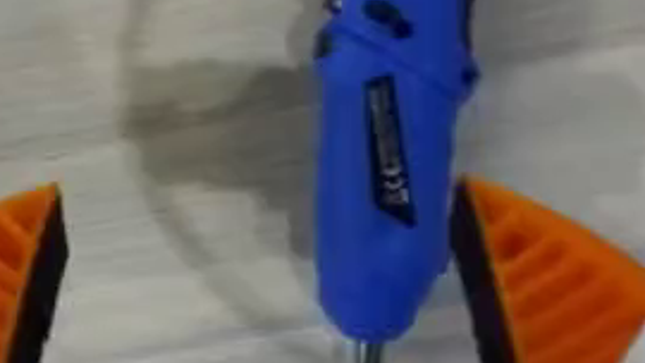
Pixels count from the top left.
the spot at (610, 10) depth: 0.326 m
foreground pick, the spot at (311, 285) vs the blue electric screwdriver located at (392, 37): the blue electric screwdriver located at (392, 37)
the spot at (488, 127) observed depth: 0.335 m
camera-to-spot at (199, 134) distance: 0.332 m
